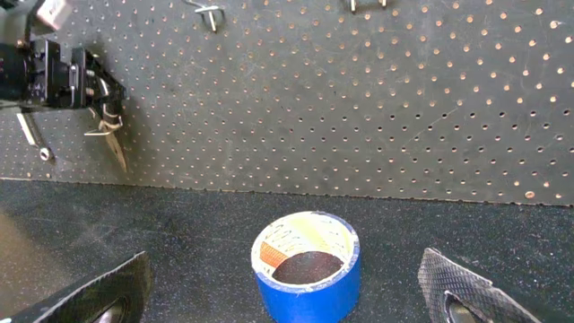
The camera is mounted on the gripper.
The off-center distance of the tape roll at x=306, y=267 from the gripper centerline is 1.1 cm right.
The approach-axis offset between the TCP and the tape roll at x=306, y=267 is 11.3 cm.
